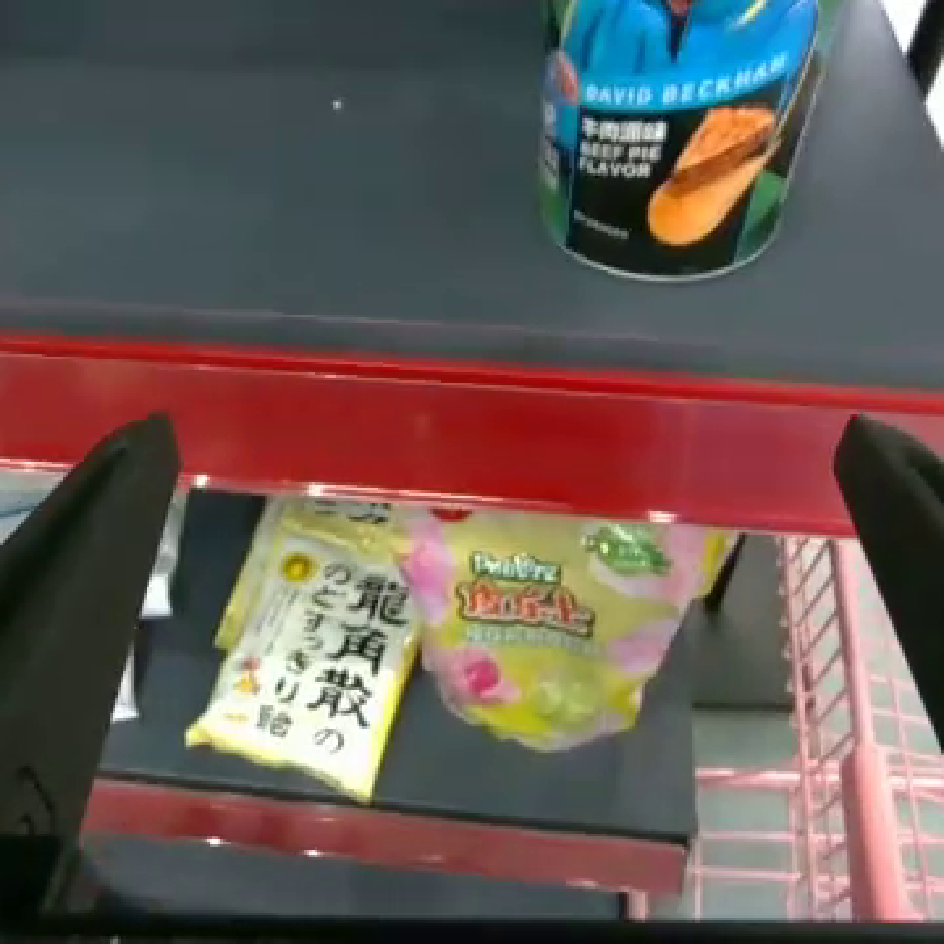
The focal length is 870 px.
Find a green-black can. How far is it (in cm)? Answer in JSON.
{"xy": [683, 132], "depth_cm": 19.0}
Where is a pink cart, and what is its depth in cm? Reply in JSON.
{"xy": [874, 808], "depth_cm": 34.0}
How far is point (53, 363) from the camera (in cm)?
22.3
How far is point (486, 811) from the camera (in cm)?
55.2
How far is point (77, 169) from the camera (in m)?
0.268
